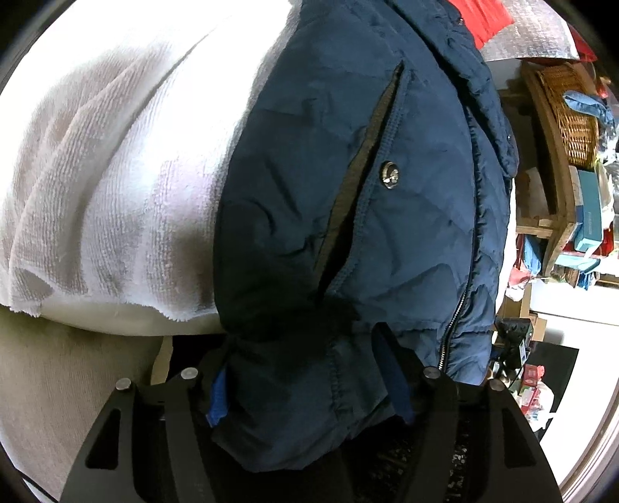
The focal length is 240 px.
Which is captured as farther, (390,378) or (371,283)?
(371,283)

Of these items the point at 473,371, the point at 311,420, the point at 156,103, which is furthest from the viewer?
the point at 473,371

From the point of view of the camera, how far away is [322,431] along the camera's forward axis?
0.098 meters

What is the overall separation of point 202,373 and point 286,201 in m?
0.081

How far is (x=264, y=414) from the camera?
0.090m

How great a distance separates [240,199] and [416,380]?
0.334ft

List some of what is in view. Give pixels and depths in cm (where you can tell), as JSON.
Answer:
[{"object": "navy quilted jacket", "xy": [387, 217], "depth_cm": 12.9}, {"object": "white-and-pink blanket", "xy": [116, 163], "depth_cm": 6.5}, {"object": "wicker basket", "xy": [569, 112]}]

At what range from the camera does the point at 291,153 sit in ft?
0.324

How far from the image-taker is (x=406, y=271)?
0.142 meters

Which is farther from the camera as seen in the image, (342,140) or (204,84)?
(342,140)

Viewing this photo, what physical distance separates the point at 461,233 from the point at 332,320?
141 mm

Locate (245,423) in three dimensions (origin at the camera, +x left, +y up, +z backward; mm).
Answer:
(29, -73, -89)

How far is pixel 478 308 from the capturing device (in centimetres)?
20.5

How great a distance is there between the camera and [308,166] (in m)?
0.104

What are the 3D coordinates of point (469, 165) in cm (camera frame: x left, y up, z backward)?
(-15.7, 9.8, -17.9)

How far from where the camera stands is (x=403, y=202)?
0.133 meters

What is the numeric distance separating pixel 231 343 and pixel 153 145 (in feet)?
0.318

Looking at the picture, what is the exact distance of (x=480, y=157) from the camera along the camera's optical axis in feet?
0.693
